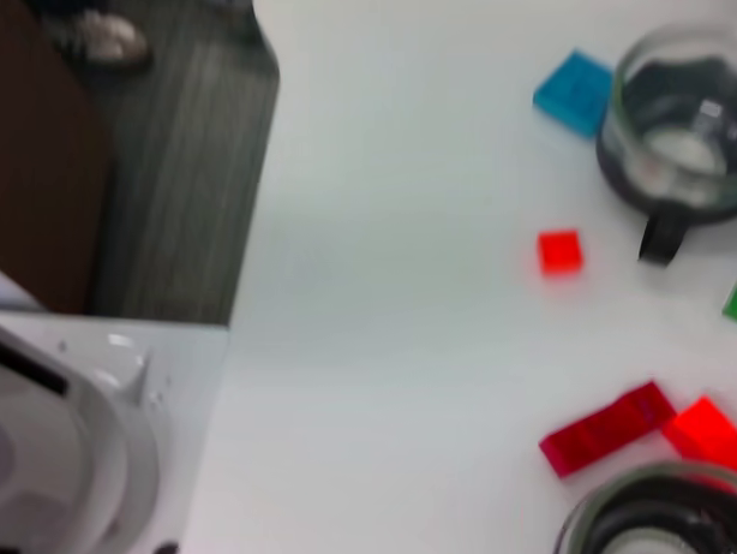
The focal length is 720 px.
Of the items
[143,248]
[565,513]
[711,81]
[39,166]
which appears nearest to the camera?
[565,513]

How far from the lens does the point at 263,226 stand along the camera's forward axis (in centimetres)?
32.1

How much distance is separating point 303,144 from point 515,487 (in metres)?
0.176

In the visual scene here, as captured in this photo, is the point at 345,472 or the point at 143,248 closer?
the point at 345,472

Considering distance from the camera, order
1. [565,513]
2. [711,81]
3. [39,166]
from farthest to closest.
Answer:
[39,166], [711,81], [565,513]

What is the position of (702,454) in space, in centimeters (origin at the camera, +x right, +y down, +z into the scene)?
(12.0, 6.4, 26.0)

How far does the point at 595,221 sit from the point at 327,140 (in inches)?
4.95

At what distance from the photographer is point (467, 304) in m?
0.298

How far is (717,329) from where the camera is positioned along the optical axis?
0.938 ft

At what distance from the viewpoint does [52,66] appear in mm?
1057

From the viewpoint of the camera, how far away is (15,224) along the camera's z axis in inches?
35.55

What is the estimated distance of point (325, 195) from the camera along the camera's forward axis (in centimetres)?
32.5

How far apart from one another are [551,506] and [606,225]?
119 mm

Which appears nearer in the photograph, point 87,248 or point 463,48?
point 463,48

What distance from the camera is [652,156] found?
0.273 metres

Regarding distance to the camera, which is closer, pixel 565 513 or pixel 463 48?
pixel 565 513

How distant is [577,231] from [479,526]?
0.128 m

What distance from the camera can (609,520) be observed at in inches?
9.77

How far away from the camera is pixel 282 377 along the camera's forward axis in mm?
292

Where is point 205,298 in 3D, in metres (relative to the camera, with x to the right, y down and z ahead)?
(-0.251, 0.034, 1.130)

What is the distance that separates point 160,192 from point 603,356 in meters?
1.038

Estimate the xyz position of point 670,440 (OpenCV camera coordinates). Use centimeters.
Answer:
(11.1, 6.0, 26.8)

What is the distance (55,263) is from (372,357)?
2.744ft
